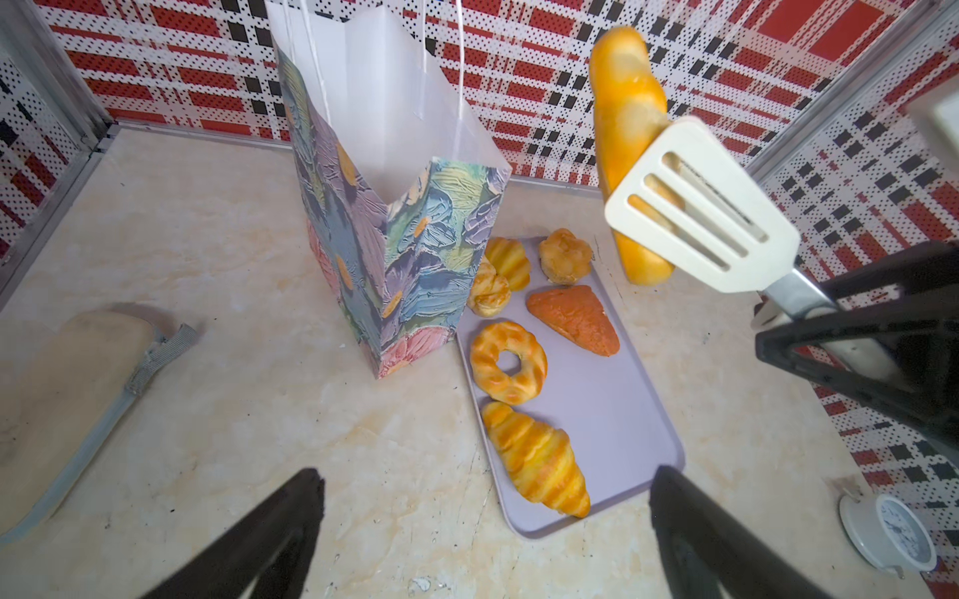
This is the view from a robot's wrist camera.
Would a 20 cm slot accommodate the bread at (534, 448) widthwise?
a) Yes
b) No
a
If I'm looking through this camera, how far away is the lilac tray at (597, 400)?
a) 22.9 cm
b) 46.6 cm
b
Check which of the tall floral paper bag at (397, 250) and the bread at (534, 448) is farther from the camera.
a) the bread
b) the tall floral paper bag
a
